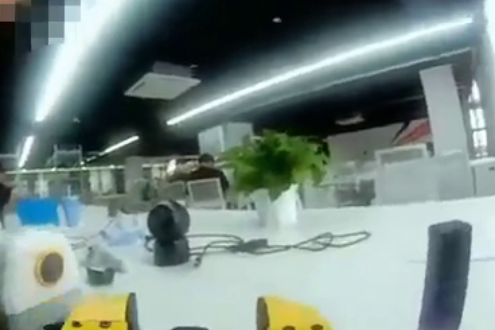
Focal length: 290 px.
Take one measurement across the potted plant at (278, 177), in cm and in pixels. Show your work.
Physical size: about 29.4 cm
Endpoints: (247, 195), (324, 152)
Size in the image = sqrt((324 - 247)^2 + (195 - 152)^2) = 88 px
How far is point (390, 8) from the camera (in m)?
2.559
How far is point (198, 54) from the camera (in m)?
3.758
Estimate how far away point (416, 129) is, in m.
4.030
